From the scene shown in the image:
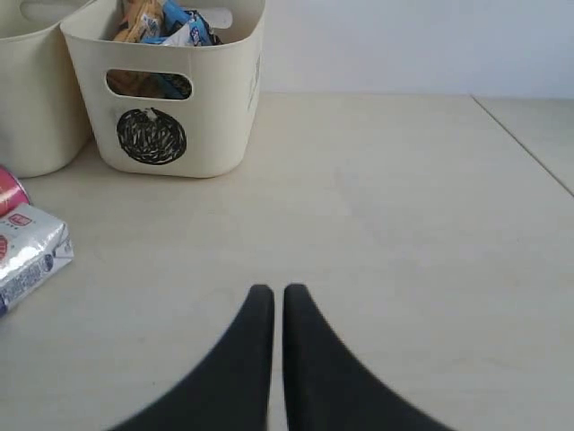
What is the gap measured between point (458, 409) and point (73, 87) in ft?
1.437

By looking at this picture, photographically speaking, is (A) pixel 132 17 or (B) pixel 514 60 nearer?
(A) pixel 132 17

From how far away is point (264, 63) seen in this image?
25.41 inches

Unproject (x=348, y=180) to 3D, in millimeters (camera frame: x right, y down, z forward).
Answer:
(70, -18, 489)

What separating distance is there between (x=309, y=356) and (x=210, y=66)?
34.5 centimetres

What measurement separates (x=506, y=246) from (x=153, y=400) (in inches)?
12.89

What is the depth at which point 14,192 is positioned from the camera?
0.357 m

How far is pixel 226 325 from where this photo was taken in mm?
324

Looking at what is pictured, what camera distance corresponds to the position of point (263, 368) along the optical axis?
3.06 inches

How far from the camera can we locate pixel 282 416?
0.274m

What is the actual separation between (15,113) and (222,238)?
0.730ft

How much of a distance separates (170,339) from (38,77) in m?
0.270

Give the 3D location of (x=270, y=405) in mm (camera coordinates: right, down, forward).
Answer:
(-9, 130, 278)

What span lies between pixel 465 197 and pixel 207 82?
293 millimetres

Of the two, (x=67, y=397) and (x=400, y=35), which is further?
(x=400, y=35)

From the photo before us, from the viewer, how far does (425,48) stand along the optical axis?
0.644 meters

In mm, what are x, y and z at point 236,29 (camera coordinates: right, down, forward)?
(-66, -224, 594)

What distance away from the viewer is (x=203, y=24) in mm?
505

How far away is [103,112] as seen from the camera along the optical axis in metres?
0.426

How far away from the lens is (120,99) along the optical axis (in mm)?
411

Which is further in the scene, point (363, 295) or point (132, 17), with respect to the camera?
point (132, 17)

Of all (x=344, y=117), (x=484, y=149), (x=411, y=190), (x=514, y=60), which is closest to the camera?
(x=411, y=190)

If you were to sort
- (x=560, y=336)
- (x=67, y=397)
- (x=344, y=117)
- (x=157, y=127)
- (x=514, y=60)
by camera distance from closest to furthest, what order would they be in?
(x=67, y=397) → (x=560, y=336) → (x=157, y=127) → (x=344, y=117) → (x=514, y=60)
